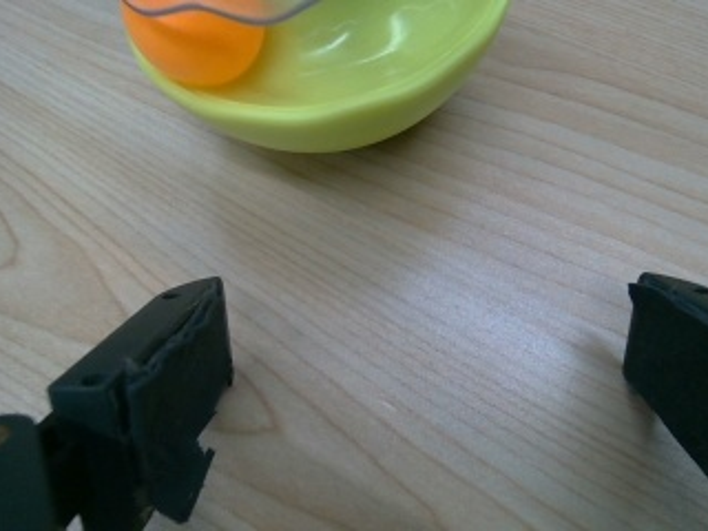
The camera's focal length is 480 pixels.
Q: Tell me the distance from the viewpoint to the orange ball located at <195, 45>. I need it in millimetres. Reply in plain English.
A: Measured from the camera, the orange ball located at <195, 45> is 89 millimeters away.
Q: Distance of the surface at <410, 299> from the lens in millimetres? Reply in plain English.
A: The scene depth at the surface at <410, 299> is 108 millimeters.
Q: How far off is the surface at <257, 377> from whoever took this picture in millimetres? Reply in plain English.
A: The estimated depth of the surface at <257, 377> from the camera is 102 millimeters.
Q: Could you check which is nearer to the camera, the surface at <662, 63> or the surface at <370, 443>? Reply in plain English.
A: When the surface at <662, 63> and the surface at <370, 443> are compared by distance to the camera, the closer is the surface at <370, 443>.
